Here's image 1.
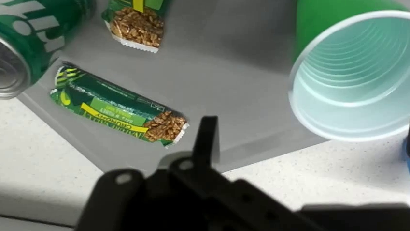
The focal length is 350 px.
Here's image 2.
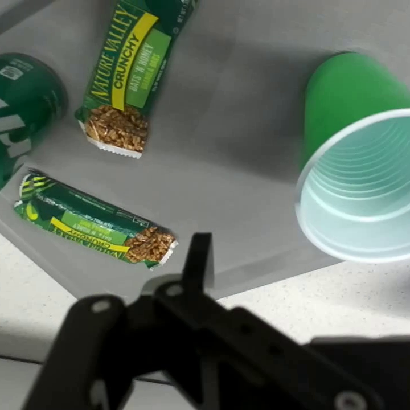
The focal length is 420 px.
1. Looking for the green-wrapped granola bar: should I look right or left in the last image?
left
